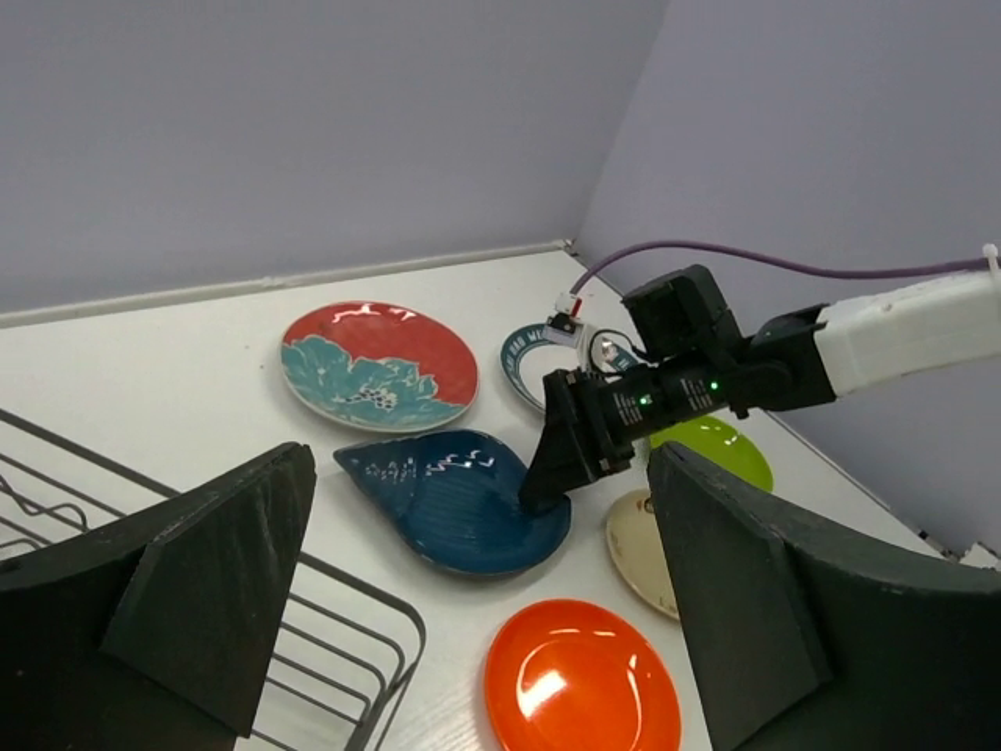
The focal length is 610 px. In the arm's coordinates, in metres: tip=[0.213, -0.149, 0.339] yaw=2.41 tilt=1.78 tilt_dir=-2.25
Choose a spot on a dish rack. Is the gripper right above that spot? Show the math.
Dish rack: at (349, 648)
Going straight down, the gripper lands: below the image
Offset right in the image ~ -0.019 m
Offset up in the image ~ 0.119 m
Image right, in the arm's axes = (cos(yaw), sin(yaw)) = (cos(2.41), sin(2.41)) = (-0.744, 0.668)
Image up, in the arm's axes = (-sin(yaw), cos(yaw)) = (-0.668, -0.744)
Move = offset right * image right + offset up * image up = -0.019 * (-0.744, 0.668) + 0.119 * (-0.668, -0.744) = (-0.065, -0.101) m
Goal = tip + move = (0.213, -0.149) + (-0.065, -0.101) = (0.148, -0.250) m
Distance to move = sqrt((-0.065)**2 + (-0.101)**2) = 0.120 m
Lined up (within 0.02 m)? 0.120 >= 0.02, so no
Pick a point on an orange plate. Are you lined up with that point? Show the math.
Orange plate: at (574, 679)
Going straight down, the gripper lands: below the image
Offset right in the image ~ 0.151 m
Offset up in the image ~ 0.115 m
Image right, in the arm's axes = (cos(yaw), sin(yaw)) = (cos(2.41), sin(2.41)) = (-0.744, 0.668)
Image up, in the arm's axes = (-sin(yaw), cos(yaw)) = (-0.668, -0.744)
Move = offset right * image right + offset up * image up = 0.151 * (-0.744, 0.668) + 0.115 * (-0.668, -0.744) = (-0.189, 0.015) m
Goal = tip + move = (0.213, -0.149) + (-0.189, 0.015) = (0.024, -0.134) m
Distance to move = sqrt((-0.189)**2 + 0.015**2) = 0.190 m
Lined up (within 0.02 m)? 0.190 >= 0.02, so no
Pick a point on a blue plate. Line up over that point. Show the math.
Blue plate: at (446, 485)
Going straight down, the gripper lands: below the image
Offset right in the image ~ 0.038 m
Offset up in the image ~ 0.269 m
Image right, in the arm's axes = (cos(yaw), sin(yaw)) = (cos(2.41), sin(2.41)) = (-0.744, 0.668)
Image up, in the arm's axes = (-sin(yaw), cos(yaw)) = (-0.668, -0.744)
Move = offset right * image right + offset up * image up = 0.038 * (-0.744, 0.668) + 0.269 * (-0.668, -0.744) = (-0.208, -0.175) m
Goal = tip + move = (0.213, -0.149) + (-0.208, -0.175) = (0.005, -0.324) m
Distance to move = sqrt((-0.208)**2 + (-0.175)**2) = 0.272 m
Lined up already (within 0.02 m)? 0.272 >= 0.02, so no
